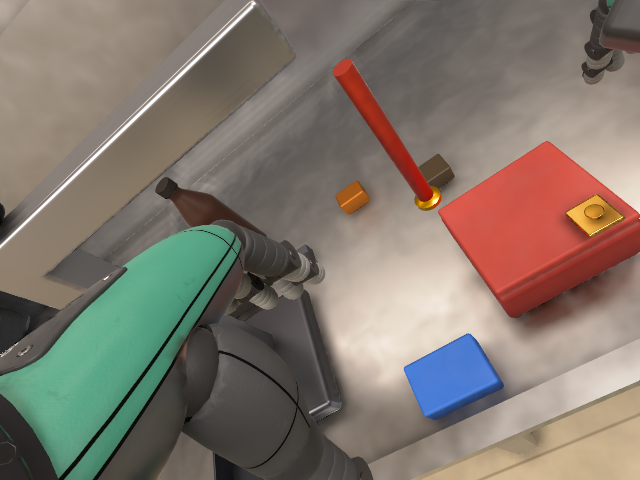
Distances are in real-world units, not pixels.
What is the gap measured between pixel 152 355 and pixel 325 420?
19.12 inches

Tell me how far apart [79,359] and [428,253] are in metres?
0.511

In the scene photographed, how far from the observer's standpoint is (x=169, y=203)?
1097mm

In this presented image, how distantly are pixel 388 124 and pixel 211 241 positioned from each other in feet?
0.848

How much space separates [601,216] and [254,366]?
385 millimetres

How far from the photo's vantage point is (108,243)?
114.3 centimetres

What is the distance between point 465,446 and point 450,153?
0.418 metres

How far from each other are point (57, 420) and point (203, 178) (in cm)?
104.7

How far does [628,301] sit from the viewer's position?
386 mm

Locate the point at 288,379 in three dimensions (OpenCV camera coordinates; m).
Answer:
(-0.009, 0.039, 0.106)

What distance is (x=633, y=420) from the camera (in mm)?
967

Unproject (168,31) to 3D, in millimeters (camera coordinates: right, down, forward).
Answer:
(-320, -440, 792)

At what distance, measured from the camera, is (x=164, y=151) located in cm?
27.5

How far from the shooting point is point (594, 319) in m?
0.395

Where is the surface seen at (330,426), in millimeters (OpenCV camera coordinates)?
(14, 250, 502)

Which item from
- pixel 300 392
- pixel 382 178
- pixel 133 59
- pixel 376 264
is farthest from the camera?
pixel 133 59

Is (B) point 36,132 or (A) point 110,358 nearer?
(A) point 110,358

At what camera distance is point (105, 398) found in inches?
2.72

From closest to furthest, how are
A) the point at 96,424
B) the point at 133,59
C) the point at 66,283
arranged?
1. the point at 96,424
2. the point at 66,283
3. the point at 133,59

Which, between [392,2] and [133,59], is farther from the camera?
[392,2]

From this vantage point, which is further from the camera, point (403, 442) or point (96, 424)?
point (403, 442)

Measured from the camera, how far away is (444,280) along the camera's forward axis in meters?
0.509

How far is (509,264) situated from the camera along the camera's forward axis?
394mm
